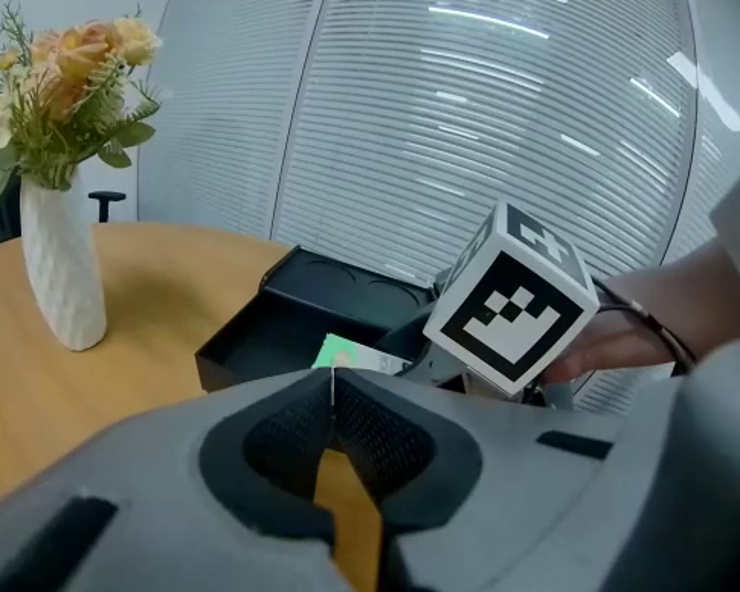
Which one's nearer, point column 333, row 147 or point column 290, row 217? I'd say point column 333, row 147.
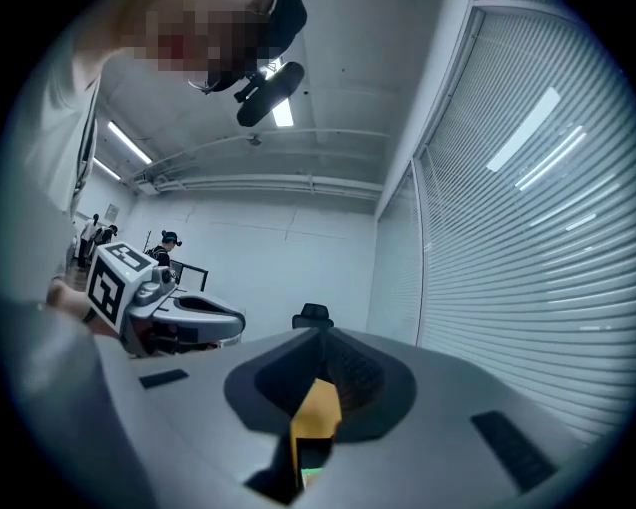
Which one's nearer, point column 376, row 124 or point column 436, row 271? I'd say point column 436, row 271.
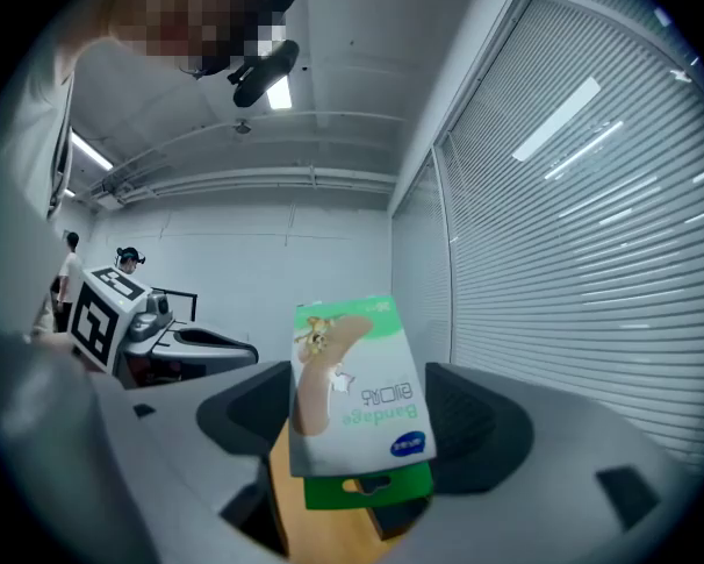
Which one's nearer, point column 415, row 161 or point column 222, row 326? I'd say point column 415, row 161.
